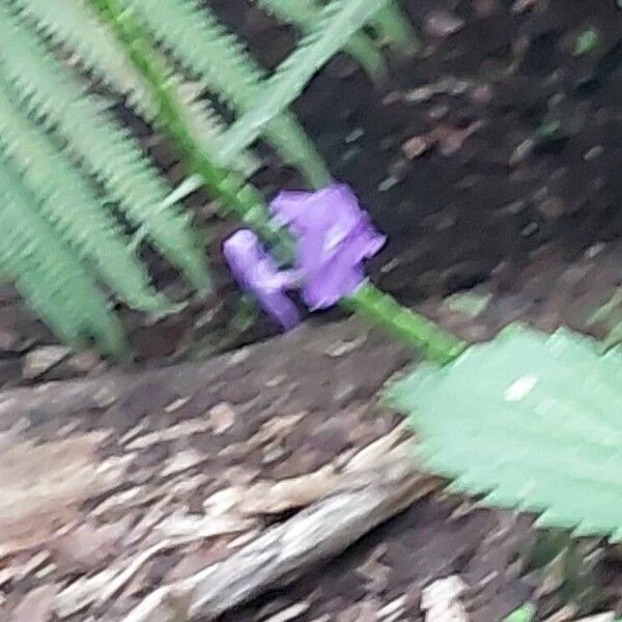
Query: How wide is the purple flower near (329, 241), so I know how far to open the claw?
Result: 15 millimetres.
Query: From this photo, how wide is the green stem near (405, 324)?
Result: 4 millimetres.
